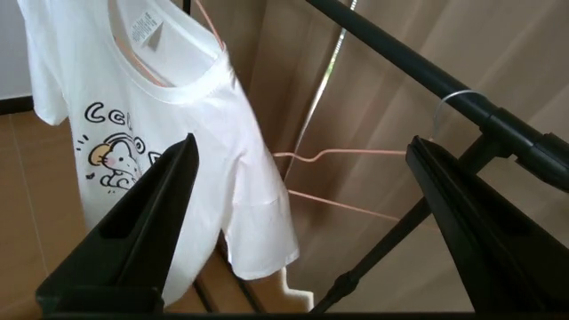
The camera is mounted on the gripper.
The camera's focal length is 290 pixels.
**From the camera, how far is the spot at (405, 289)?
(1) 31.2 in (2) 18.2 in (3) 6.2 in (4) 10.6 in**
(1) 31.2 in

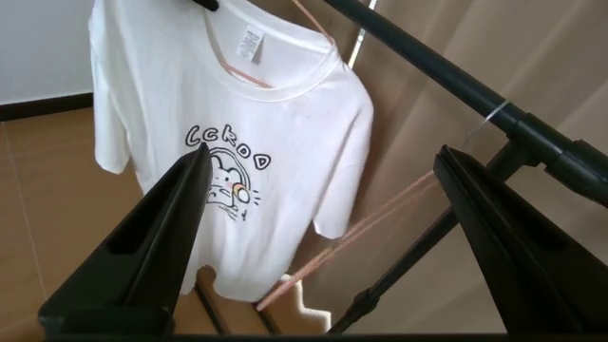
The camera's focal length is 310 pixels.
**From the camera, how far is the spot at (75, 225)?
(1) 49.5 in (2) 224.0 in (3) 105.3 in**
(1) 49.5 in

